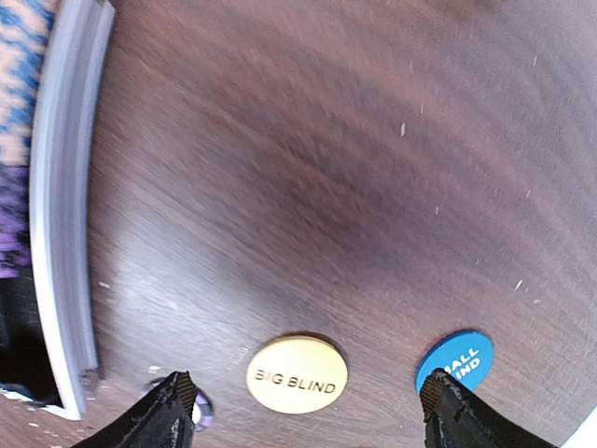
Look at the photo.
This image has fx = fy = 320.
From this vantage point, how far off is point [341, 282] in millimeters? Digits only. 132
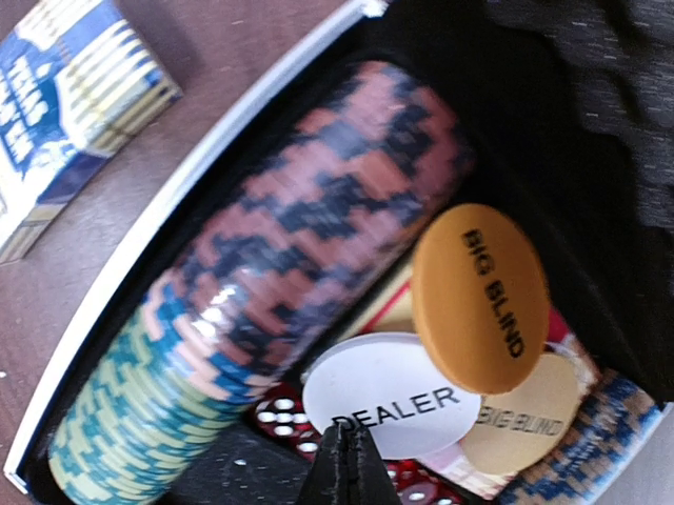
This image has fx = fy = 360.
From this vantage point, how far off is point [121, 42] in millimeters? Digits only. 78
